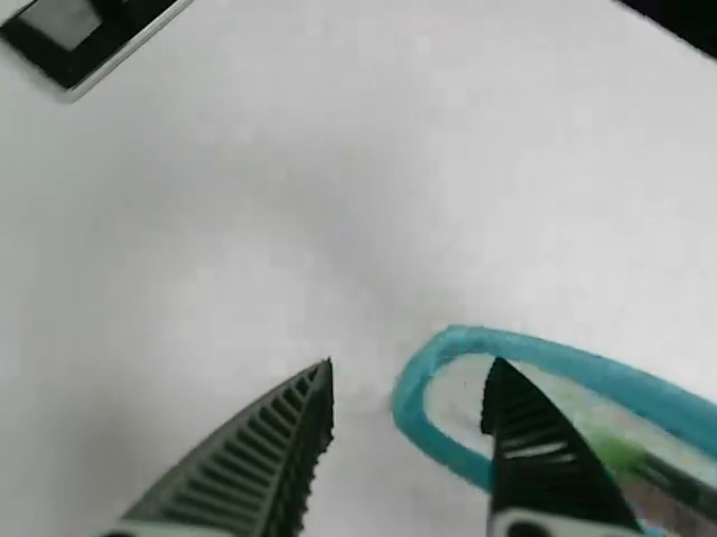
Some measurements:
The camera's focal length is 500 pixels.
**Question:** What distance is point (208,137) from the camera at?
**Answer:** 355 mm

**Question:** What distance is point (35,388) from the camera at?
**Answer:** 295 mm

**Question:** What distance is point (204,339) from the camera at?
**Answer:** 309 mm

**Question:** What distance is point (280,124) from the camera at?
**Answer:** 364 mm

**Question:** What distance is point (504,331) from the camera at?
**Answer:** 321 mm

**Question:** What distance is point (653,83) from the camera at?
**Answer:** 393 mm

